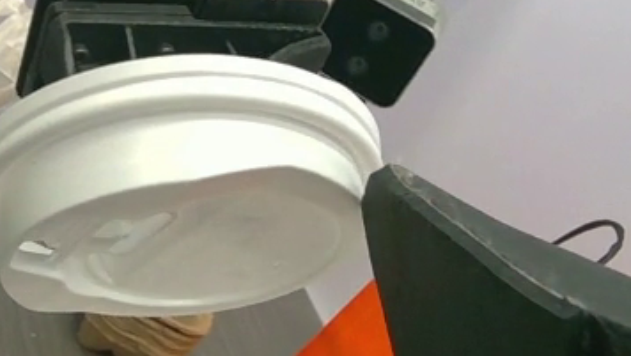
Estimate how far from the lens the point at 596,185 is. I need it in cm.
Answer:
81.8 cm or so.
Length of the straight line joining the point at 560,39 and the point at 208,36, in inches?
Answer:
That's roughly 27.9 in.
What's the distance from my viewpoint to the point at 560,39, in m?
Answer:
Depth: 0.880 m.
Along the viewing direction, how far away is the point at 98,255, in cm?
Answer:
16.1 cm or so.
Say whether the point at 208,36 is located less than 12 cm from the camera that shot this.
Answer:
No.
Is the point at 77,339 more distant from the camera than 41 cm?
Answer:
Yes.
